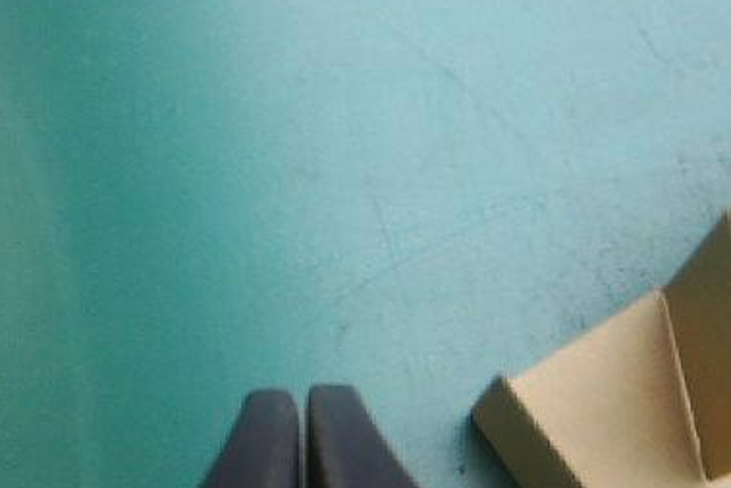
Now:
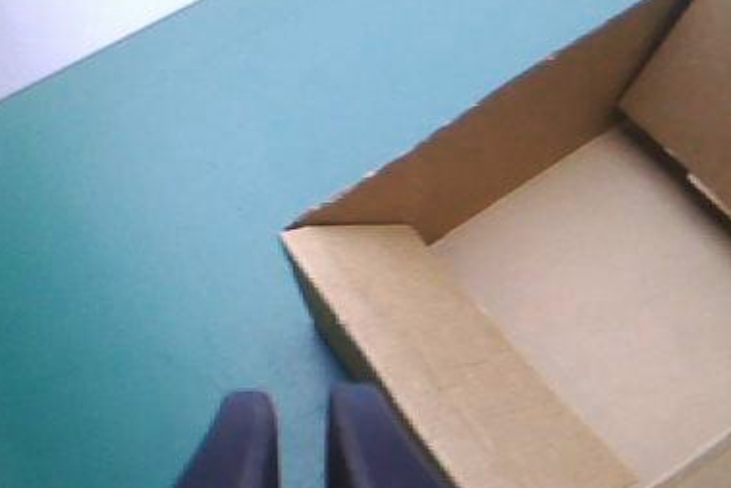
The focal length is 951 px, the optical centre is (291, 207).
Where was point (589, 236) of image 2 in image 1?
out of view
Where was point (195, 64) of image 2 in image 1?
out of view
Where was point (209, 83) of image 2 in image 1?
out of view
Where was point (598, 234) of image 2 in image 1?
out of view
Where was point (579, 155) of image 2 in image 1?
out of view
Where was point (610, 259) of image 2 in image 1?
out of view
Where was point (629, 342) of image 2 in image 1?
out of view
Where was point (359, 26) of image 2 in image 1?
out of view
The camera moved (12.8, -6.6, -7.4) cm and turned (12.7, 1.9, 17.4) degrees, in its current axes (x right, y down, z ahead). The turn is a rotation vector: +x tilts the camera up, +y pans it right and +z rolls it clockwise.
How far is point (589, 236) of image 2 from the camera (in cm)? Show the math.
Same point in image 1: out of view, so can't triangulate
Estimated depth ≈ 50.8 cm
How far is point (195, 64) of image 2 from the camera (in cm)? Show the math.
Same point in image 1: out of view, so can't triangulate
Estimated depth ≈ 62.3 cm
